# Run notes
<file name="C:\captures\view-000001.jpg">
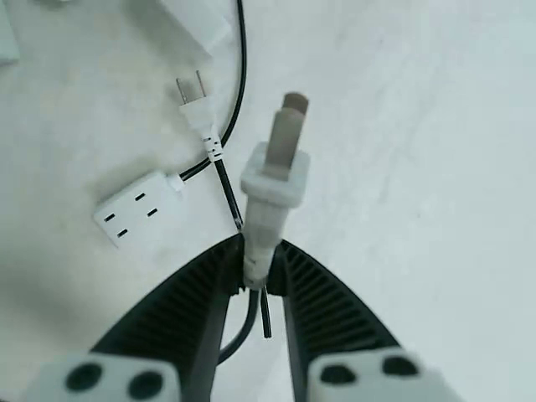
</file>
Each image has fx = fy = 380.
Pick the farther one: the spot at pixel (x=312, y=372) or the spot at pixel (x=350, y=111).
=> The spot at pixel (x=350, y=111).
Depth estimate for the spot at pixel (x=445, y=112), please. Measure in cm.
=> 25.1 cm.
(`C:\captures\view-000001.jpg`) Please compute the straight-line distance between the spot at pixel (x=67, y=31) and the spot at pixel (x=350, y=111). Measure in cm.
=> 17.4 cm.
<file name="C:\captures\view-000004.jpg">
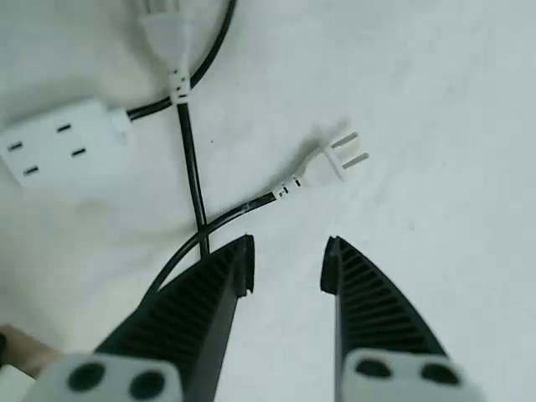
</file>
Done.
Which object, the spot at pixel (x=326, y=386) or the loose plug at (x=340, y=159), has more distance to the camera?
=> The spot at pixel (x=326, y=386).
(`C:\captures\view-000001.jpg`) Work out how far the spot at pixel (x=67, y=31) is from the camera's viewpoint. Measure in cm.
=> 21.8 cm.
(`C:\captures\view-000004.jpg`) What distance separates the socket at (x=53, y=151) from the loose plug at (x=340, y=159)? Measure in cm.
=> 14.4 cm.
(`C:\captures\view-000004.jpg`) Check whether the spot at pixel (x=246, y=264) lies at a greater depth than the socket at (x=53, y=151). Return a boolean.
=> False
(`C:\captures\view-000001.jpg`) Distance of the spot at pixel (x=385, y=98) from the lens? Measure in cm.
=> 24.6 cm.
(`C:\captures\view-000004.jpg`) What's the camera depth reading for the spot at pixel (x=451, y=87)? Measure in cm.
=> 20.4 cm.
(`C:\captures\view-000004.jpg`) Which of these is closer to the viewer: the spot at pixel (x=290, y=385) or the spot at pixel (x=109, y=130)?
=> The spot at pixel (x=109, y=130).
